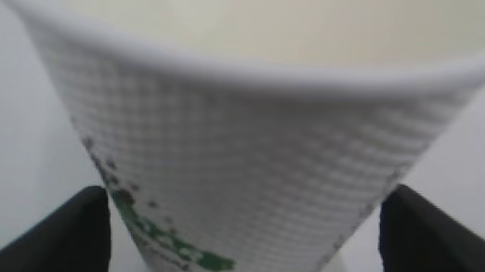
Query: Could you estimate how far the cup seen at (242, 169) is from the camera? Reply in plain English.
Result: Estimated at 5.9cm.
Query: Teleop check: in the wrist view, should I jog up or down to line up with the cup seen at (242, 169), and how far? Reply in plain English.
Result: 4.3cm up in the wrist view.
